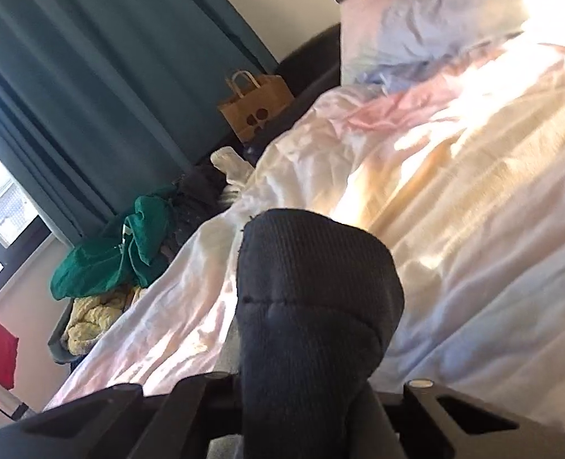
How far away from the viewer does the pillow seen at (456, 12) sit in mm? A rough figure will do.
approximately 623 mm
Depth estimate for the teal curtains seen at (65, 79), please. [mm] A rough figure will do.
approximately 1491 mm
Estimate how far from the lens pixel (188, 419) is. [mm] A rough figure will do.
approximately 73 mm
Give me the direct distance from pixel (486, 127) to the teal curtains seen at (65, 79). [mm] A rough figure will do.
approximately 1647 mm
